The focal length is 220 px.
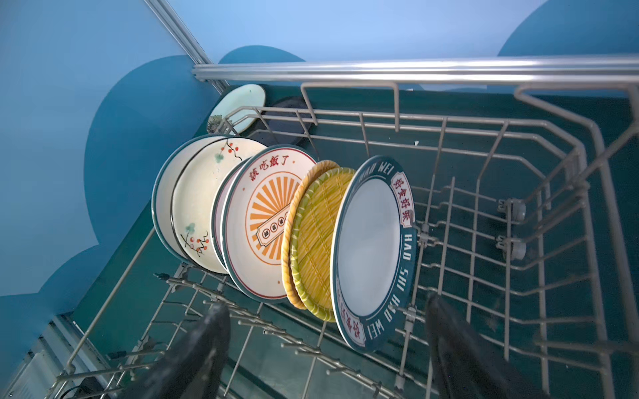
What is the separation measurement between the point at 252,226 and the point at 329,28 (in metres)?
0.42

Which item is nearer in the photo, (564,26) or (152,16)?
(564,26)

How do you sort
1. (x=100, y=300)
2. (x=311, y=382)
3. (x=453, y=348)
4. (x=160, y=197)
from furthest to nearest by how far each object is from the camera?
(x=100, y=300) → (x=311, y=382) → (x=160, y=197) → (x=453, y=348)

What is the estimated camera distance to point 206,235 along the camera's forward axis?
32.1 centimetres

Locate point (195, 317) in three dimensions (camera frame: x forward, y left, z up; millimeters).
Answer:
(411, 232, -233)

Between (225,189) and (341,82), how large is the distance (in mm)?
359

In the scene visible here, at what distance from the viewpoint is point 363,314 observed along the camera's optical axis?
0.25 m

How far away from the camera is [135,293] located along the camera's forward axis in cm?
48.9

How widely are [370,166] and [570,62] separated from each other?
0.38 metres

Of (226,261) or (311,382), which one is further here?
(311,382)

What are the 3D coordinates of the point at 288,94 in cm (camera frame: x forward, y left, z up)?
(62.3, 9.3, 22.8)

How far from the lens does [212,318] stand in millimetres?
83

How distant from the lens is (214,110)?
70.1cm

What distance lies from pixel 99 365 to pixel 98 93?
21.58 inches

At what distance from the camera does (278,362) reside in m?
0.34

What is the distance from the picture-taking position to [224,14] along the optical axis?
55.3 cm

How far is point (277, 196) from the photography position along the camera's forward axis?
12.47 inches
